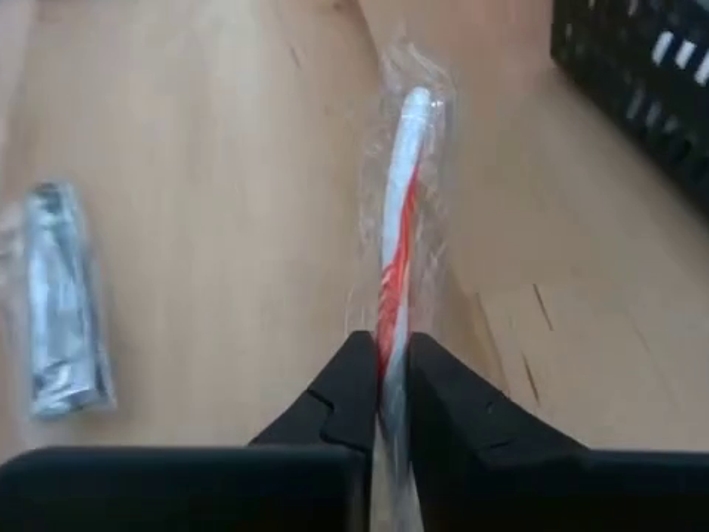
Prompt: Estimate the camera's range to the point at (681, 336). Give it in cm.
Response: ~12.6 centimeters

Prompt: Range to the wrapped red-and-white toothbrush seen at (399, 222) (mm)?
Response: ~139 millimeters

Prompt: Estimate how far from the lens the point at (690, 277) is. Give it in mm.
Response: ~134 millimeters

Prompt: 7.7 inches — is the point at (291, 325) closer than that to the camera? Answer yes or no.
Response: yes

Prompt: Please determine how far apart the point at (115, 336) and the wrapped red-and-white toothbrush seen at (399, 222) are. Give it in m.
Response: ~0.085 meters

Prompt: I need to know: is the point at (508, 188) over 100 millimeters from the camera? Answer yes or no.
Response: yes

